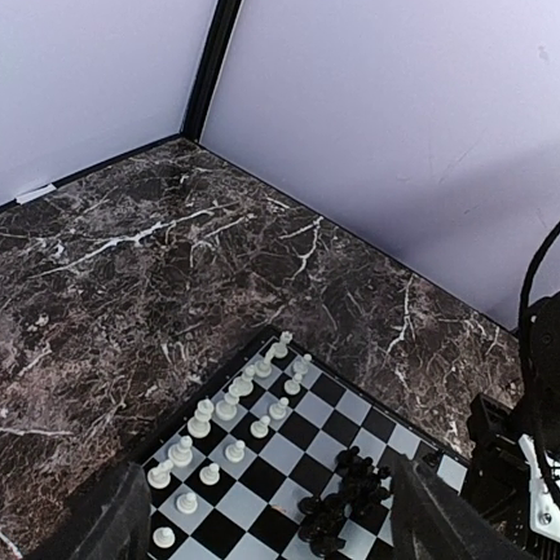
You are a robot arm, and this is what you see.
(1) offset fingertips→the board located at (247, 517), gripper frame, all three axes
A) left by 1.3 cm, up by 22.6 cm and forward by 13.1 cm
B) left by 1.3 cm, down by 22.6 cm and forward by 13.1 cm
Solution: B) left by 1.3 cm, down by 22.6 cm and forward by 13.1 cm
